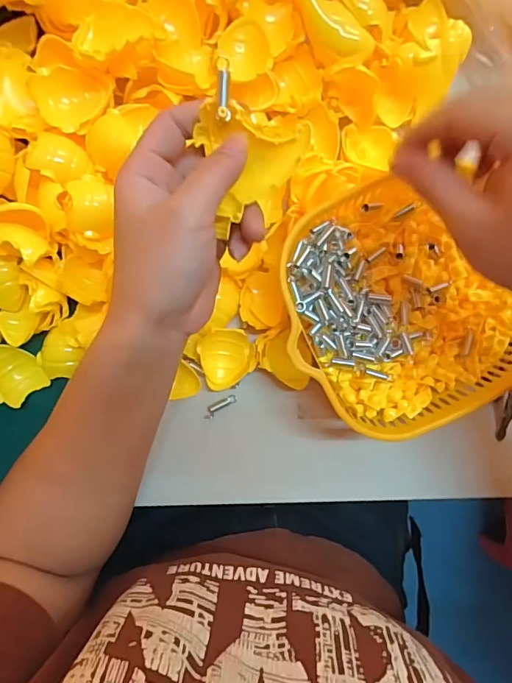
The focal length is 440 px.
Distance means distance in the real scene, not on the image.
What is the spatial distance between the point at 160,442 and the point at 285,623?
15.0 centimetres

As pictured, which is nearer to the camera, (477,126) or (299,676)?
(477,126)

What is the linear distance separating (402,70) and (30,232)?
0.926ft

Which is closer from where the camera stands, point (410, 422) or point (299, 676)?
point (299, 676)

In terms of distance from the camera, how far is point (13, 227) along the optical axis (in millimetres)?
282

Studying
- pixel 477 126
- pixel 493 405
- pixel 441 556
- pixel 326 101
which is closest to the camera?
pixel 477 126

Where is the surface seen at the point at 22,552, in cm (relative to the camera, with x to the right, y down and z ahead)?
(-14.3, 12.9, 26.7)

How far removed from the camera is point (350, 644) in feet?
0.805

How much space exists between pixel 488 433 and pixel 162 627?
0.301 metres

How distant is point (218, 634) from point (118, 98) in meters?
0.356

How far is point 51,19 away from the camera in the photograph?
0.976 ft

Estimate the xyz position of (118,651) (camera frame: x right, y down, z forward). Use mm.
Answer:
(-68, 153, 215)

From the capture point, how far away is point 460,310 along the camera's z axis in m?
0.320

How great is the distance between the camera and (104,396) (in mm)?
242

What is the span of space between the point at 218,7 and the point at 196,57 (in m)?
0.034

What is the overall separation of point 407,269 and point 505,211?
0.423ft

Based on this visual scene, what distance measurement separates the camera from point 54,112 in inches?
11.33

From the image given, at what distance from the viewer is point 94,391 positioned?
239 mm

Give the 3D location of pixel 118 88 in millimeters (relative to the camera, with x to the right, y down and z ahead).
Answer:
(-99, -183, 316)

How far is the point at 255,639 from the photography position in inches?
9.92

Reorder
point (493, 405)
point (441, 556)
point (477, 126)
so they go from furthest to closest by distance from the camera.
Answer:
1. point (441, 556)
2. point (493, 405)
3. point (477, 126)

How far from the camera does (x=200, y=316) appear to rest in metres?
0.247

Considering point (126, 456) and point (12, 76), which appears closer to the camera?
point (126, 456)
